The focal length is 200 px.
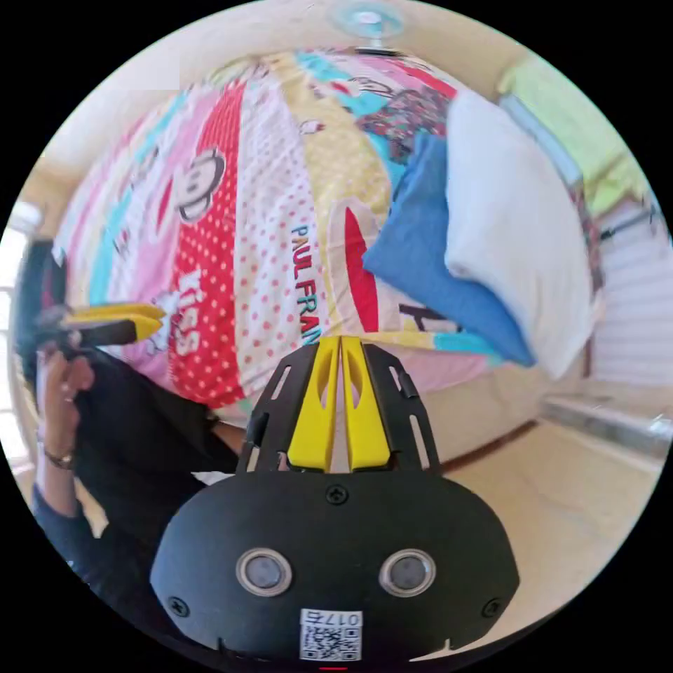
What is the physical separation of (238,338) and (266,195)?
7.23 inches

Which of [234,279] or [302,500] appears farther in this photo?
[234,279]

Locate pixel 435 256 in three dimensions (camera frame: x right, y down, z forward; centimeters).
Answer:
(9.1, -8.1, 15.8)

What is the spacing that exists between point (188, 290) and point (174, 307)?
0.029 m

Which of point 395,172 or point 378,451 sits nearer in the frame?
point 378,451

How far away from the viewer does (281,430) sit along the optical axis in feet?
0.220

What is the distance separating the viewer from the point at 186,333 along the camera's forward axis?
0.625 feet

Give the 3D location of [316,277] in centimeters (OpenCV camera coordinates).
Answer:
(-2.1, -6.7, 19.0)

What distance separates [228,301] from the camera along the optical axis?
0.190 metres

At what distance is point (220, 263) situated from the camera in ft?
0.634

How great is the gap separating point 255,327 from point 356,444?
0.163 metres

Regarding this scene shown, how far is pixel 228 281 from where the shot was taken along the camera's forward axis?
19.1 centimetres

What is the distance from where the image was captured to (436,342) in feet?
0.576

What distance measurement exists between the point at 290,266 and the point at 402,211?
0.124m

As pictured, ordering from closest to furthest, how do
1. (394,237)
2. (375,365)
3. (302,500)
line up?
(302,500) → (375,365) → (394,237)

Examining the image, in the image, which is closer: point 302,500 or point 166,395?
point 302,500

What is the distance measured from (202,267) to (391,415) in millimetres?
251

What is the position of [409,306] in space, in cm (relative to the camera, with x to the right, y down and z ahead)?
(7.1, -3.7, 18.4)

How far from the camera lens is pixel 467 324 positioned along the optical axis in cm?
16.7

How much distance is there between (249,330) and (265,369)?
43 mm

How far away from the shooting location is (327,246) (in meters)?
0.191

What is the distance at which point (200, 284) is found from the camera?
19.3 cm

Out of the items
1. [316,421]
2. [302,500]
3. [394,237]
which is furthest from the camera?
[394,237]
